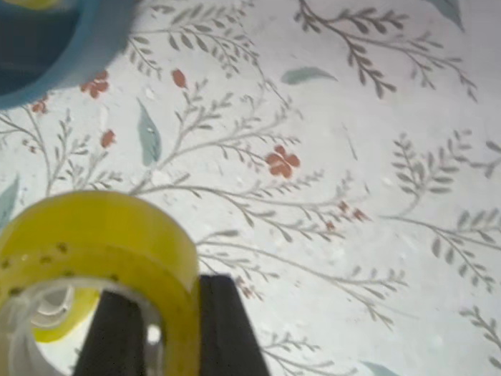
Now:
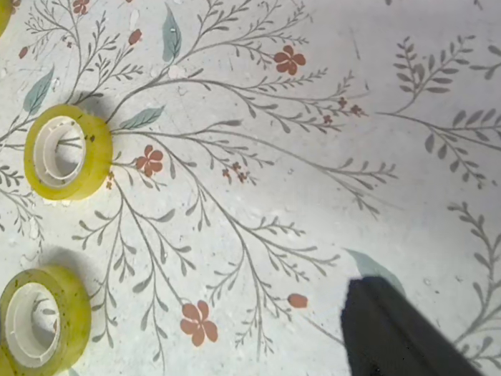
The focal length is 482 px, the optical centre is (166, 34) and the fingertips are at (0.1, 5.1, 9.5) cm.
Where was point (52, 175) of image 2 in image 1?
[40, 312]
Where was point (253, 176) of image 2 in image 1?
[258, 290]
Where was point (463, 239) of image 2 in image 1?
[477, 344]
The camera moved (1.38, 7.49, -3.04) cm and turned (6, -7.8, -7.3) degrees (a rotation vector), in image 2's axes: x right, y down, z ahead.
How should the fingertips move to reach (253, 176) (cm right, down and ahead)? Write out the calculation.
Match in image 1: (258, 290)
Lens distortion: small
Without the rotation = (258, 290) rotated by (-6, 7.8, 7.3) degrees = (296, 384)
Disparity in y = 384 - 176 = 208 px
Pixels from centre = 384 - 34 = 350 px
Depth = (focal length * move down - pixels from centre * move ahead) / disparity = (482 * 7.49 - 350 * (-3.04)) / 208 = (3610.18 - (-1064)) / 208 = 4674.18 / 208 = 22.5 cm
Right of the camera ≈ 4.0 cm
Down from the camera ≈ 6.2 cm
Offset = (right, down, depth) - fingertips = (4.0, 6.2, 22.5) - (0.1, 5.1, 9.5) = (3.9, 1.1, 13.0) cm
Between the fingers? no
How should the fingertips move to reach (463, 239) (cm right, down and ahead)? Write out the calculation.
Match in image 1: (477, 344)
Lens distortion: small
Without the rotation = (477, 344) rotated by (-6, 7.8, 7.3) degrees = (558, 511)
Disparity in y = 511 - 239 = 272 px
Pixels from centre = 511 - 34 = 477 px
Depth = (focal length * move down - pixels from centre * move ahead) / disparity = (482 * 7.49 - 477 * (-3.04)) / 272 = (3610.18 - (-1450.08)) / 272 = 5060.26 / 272 = 18.6 cm
Right of the camera ≈ 11.5 cm
Down from the camera ≈ 7.4 cm
Offset = (right, down, depth) - fingertips = (11.5, 7.4, 18.6) - (0.1, 5.1, 9.5) = (11.4, 2.3, 9.1) cm
Between the fingers? no
